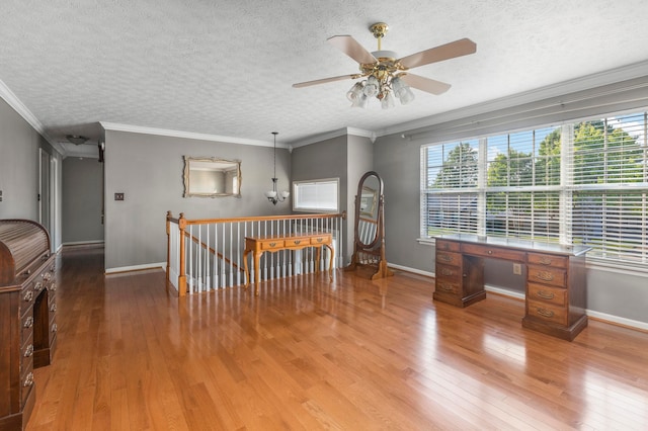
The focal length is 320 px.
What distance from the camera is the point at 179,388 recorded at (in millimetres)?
2139

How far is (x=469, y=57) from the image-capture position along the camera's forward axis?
2881mm

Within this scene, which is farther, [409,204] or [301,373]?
[409,204]

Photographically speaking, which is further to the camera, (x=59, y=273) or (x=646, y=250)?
(x=59, y=273)

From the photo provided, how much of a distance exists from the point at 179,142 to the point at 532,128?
5.69 m

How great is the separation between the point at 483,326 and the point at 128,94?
4.78 metres

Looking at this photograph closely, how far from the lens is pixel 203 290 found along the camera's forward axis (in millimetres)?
4477

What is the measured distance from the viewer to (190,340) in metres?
2.86

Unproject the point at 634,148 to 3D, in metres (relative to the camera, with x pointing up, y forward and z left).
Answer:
(0.66, 3.14, -3.05)

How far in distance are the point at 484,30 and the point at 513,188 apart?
90.8 inches

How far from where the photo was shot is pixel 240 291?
432cm

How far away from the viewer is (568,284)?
2.96 metres

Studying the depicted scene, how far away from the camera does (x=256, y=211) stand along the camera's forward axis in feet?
23.2

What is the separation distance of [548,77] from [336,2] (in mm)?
2598

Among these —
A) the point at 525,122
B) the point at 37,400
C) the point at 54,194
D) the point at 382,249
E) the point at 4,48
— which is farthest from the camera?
the point at 54,194

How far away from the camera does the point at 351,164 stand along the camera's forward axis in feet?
18.9

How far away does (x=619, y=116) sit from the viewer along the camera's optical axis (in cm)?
325

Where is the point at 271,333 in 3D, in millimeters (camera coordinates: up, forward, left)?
(-1112, 3014, 492)

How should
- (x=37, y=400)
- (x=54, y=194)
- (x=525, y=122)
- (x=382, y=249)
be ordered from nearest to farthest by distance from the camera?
(x=37, y=400) → (x=525, y=122) → (x=382, y=249) → (x=54, y=194)

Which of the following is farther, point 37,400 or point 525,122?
point 525,122

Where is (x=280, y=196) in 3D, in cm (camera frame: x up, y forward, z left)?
(39, 663, 89)

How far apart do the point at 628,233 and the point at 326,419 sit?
3.49 metres

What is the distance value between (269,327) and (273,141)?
4.73 m
